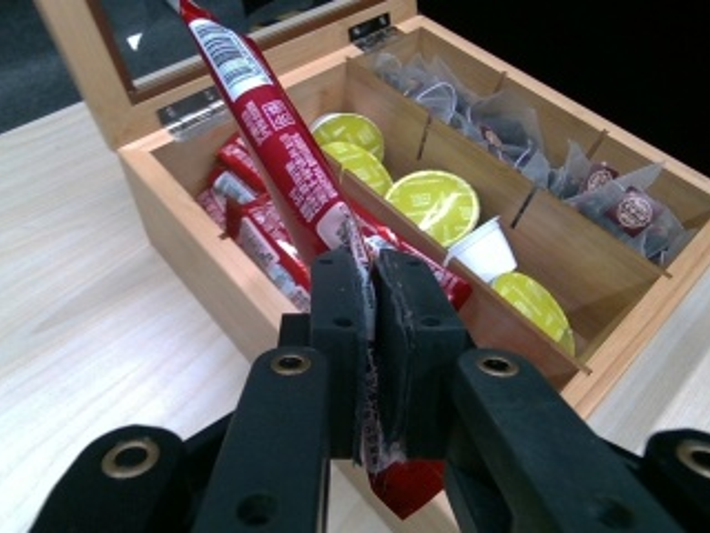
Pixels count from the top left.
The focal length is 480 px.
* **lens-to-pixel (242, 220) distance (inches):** 8.2
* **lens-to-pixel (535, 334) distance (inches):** 7.9
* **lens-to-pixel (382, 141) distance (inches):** 12.1
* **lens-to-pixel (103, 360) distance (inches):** 9.7
